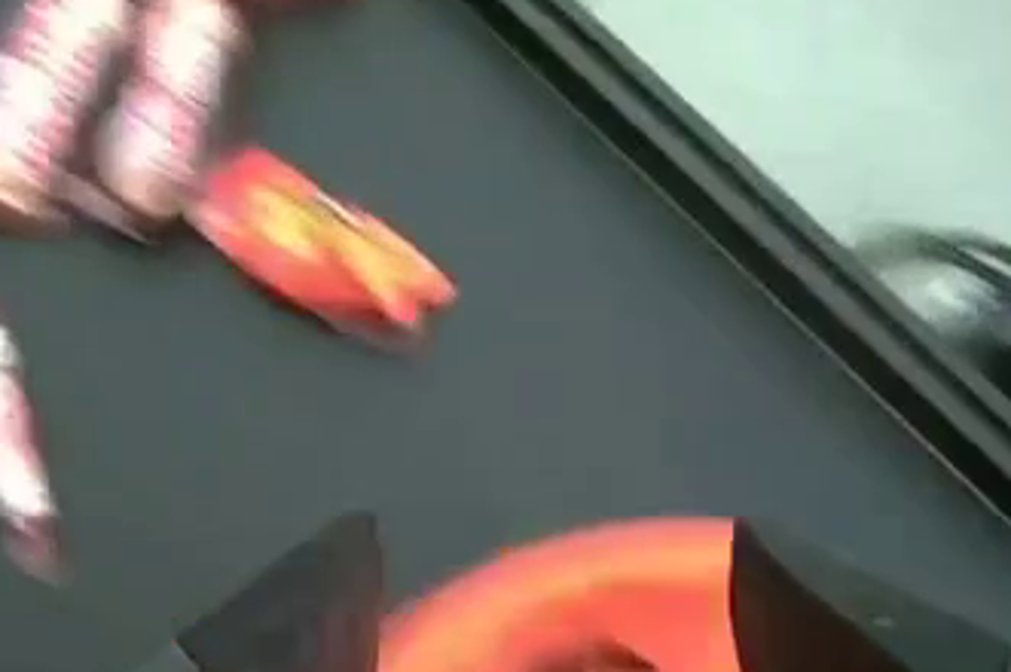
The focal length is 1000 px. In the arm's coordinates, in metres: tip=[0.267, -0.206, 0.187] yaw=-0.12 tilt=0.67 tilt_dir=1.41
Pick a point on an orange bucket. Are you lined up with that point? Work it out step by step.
Orange bucket: at (554, 646)
Going straight down, the gripper lands at: (514, 618)
Offset right in the picture ≈ 0.017 m
Offset up in the picture ≈ 0.000 m
Picture right, in the arm's axes = (cos(yaw), sin(yaw)) = (cos(-0.12), sin(-0.12)) = (0.993, -0.120)
Picture up, in the arm's axes = (-sin(yaw), cos(yaw)) = (0.120, 0.993)
Move = offset right × picture right + offset up × picture up = 0.017 × (0.993, -0.120) + 0.000 × (0.120, 0.993) = (0.017, -0.002) m
Target = tip + move = (0.267, -0.206) + (0.017, -0.002) = (0.284, -0.208) m
Distance to move = √(0.017² + (-0.002)²) = 0.017 m
Lined up (within 0.02 m)? 0.017 < 0.02, so yes
